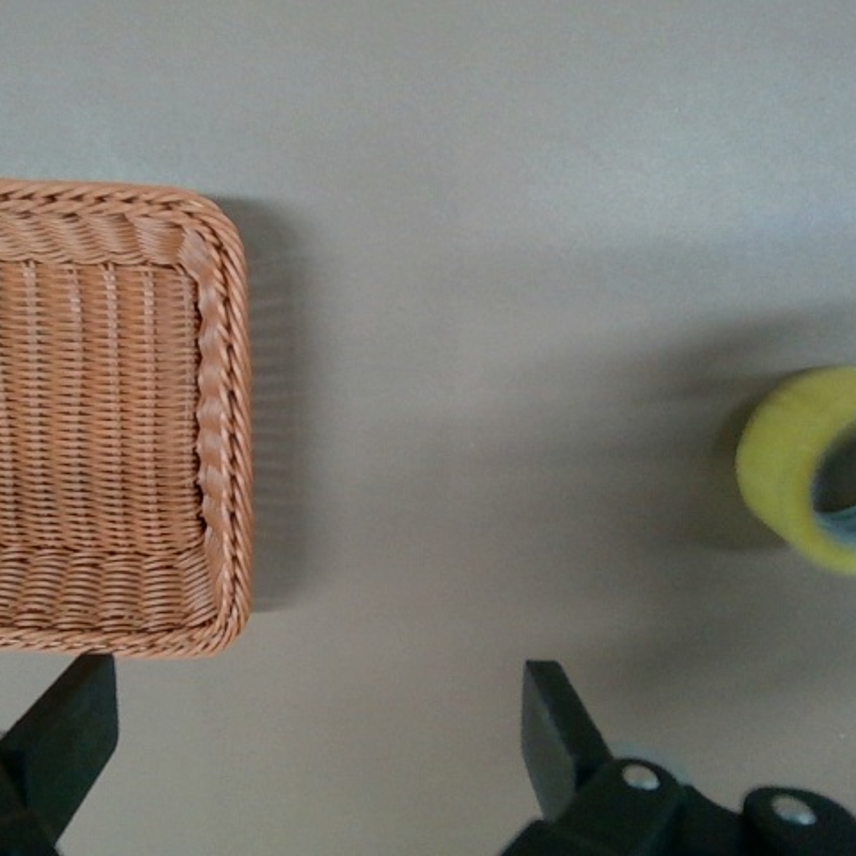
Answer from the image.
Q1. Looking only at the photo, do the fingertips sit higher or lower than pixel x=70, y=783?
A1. Higher

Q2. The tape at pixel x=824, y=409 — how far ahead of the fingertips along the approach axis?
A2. ~8.3 inches

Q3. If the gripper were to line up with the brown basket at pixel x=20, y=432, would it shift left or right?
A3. Left

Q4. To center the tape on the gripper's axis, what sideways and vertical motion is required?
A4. 10.1 inches to the right, 2.3 inches up

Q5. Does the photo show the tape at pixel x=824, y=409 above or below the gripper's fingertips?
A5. Above

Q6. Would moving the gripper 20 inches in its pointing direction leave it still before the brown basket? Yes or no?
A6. No

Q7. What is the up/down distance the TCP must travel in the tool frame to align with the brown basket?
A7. 1.7 inches up

